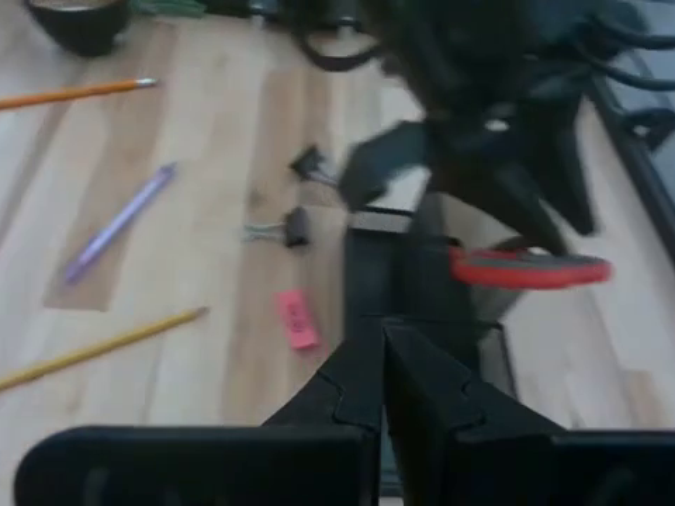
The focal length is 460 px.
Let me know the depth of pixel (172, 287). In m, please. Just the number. 0.347
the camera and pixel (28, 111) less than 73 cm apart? yes
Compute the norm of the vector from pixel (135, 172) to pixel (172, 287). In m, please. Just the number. 0.125
